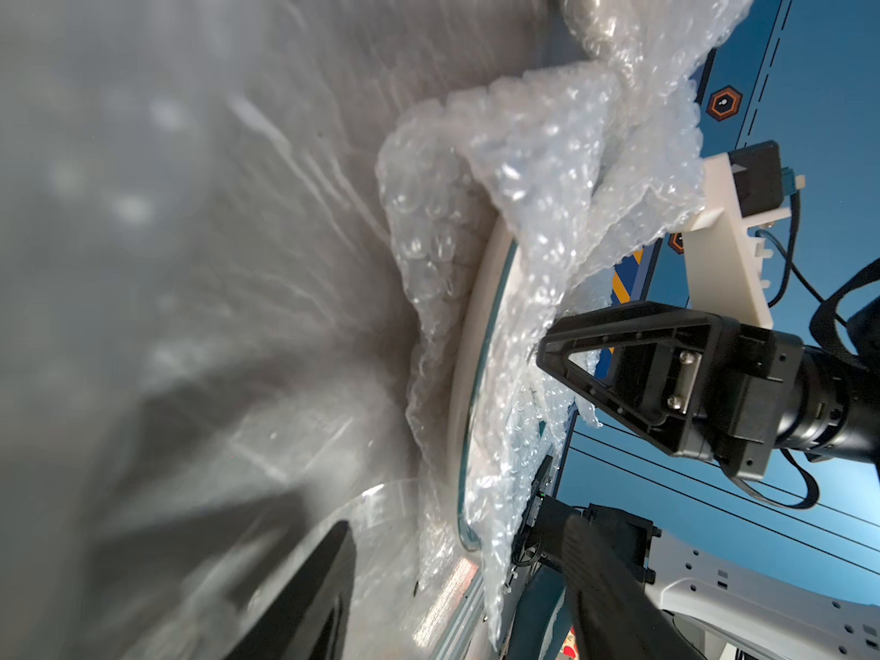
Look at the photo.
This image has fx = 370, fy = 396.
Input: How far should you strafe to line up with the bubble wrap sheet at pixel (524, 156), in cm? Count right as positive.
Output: 1.3
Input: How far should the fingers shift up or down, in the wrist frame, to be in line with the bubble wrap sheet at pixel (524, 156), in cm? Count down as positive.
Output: -8.3
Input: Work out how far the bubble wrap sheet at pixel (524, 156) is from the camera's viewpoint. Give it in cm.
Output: 7.6
